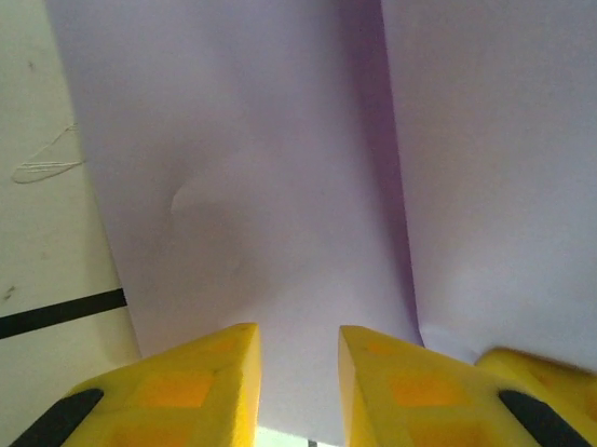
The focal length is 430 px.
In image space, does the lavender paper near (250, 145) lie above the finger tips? Yes.
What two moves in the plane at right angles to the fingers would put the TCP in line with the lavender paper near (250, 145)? Shift 0.011 m left and 0.036 m up.
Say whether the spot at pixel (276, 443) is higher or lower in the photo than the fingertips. In the photo, the spot at pixel (276, 443) appears lower than the fingertips.
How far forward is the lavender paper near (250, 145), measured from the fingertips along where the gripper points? Around 0.028 m forward.
